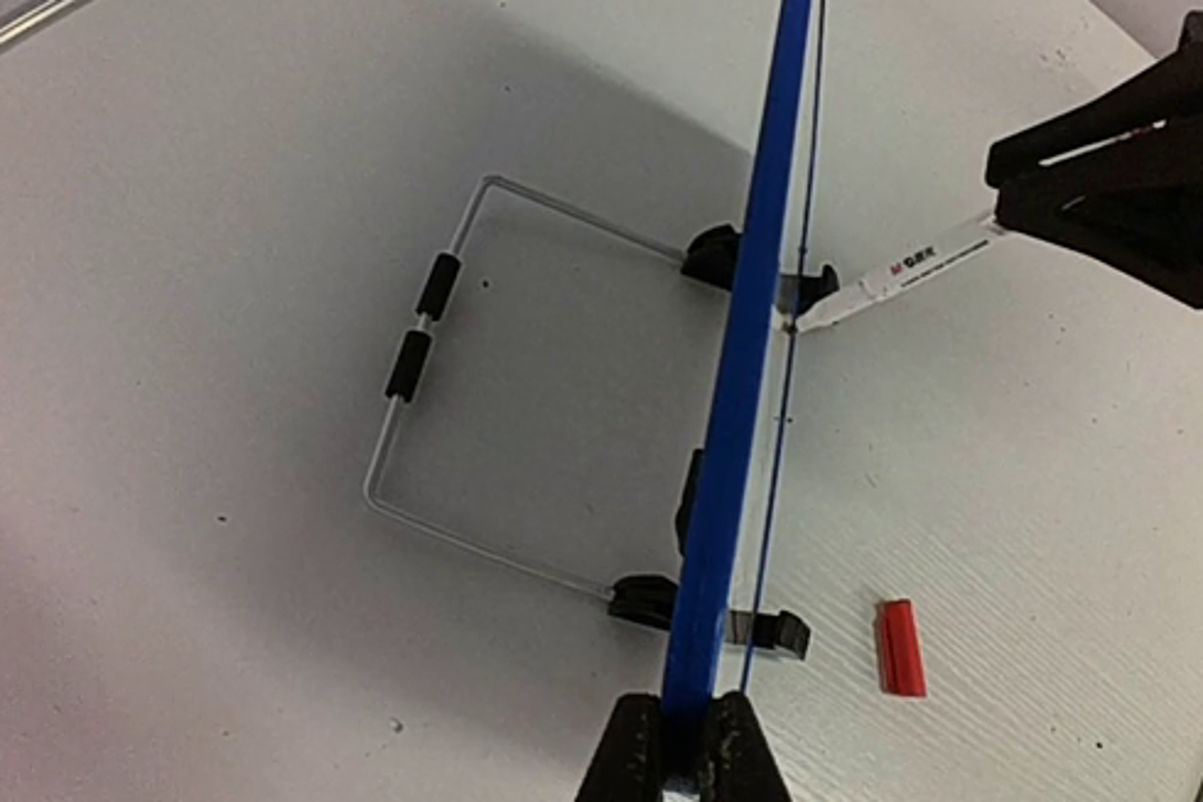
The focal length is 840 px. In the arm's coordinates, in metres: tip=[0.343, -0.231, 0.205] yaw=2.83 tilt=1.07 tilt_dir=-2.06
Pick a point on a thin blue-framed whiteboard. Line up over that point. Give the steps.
Thin blue-framed whiteboard: at (747, 334)
Going straight down, the gripper lands at: (512, 759)
Offset right in the image ≈ 0.003 m
Offset up in the image ≈ 0.048 m
Image right, in the arm's axes = (cos(yaw), sin(yaw)) = (cos(2.83), sin(2.83)) = (-0.952, 0.307)
Image up, in the arm's axes = (-sin(yaw), cos(yaw)) = (-0.307, -0.952)
Move = offset right * image right + offset up * image up = 0.003 * (-0.952, 0.307) + 0.048 * (-0.307, -0.952) = (-0.018, -0.045) m
Target = tip + move = (0.343, -0.231) + (-0.018, -0.045) = (0.325, -0.276) m
Distance to move = sqrt((-0.018)^2 + (-0.045)^2) = 0.048 m
Lined up before the move (within 0.02 m)? 0.048 >= 0.02, so no
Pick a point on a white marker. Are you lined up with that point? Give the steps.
White marker: at (970, 236)
Going straight down, the gripper lands at: (512, 759)
Offset right in the image ≈ 0.103 m
Offset up in the image ≈ 0.138 m
Image right, in the arm's axes = (cos(yaw), sin(yaw)) = (cos(2.83), sin(2.83)) = (-0.952, 0.307)
Image up, in the arm's axes = (-sin(yaw), cos(yaw)) = (-0.307, -0.952)
Move = offset right * image right + offset up * image up = 0.103 * (-0.952, 0.307) + 0.138 * (-0.307, -0.952) = (-0.140, -0.100) m
Target = tip + move = (0.343, -0.231) + (-0.140, -0.100) = (0.203, -0.331) m
Distance to move = sqrt((-0.140)^2 + (-0.100)^2) = 0.172 m
Lined up (within 0.02 m)? 0.172 >= 0.02, so no
